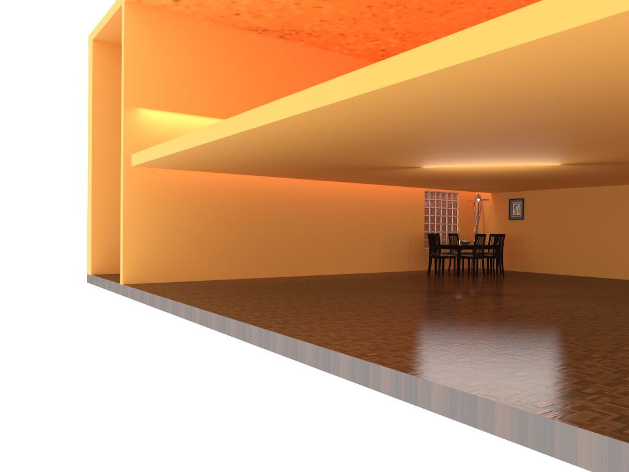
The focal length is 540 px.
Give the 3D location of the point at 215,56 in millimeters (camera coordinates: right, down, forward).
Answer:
(-1620, -2923, 8893)

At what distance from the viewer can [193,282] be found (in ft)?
28.0

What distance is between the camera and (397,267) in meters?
11.2

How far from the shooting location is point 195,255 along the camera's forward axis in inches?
344

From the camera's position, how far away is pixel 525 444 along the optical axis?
2.53 meters

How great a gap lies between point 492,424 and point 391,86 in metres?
1.99

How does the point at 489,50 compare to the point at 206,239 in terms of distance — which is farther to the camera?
the point at 206,239

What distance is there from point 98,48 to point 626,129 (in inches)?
341

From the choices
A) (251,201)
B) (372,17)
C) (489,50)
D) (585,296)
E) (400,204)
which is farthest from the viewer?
(400,204)

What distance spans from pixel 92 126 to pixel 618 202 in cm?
963

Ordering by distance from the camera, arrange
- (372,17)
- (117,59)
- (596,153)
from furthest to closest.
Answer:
(117,59) > (372,17) > (596,153)

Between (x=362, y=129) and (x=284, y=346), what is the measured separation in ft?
6.46

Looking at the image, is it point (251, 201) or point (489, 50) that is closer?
point (489, 50)

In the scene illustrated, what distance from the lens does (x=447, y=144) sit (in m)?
5.49

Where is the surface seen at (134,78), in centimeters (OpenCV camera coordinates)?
(-270, -236, 816)

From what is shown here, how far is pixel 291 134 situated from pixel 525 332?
2.67 meters

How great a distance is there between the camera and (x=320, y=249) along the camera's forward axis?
10.1 metres

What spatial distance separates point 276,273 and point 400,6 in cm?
477

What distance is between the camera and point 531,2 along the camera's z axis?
795 cm

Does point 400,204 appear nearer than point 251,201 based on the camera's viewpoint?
No

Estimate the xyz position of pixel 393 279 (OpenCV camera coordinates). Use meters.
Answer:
(1.35, 0.75, 9.33)

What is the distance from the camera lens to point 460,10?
8.28 metres

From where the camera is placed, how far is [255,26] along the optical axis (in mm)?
9012
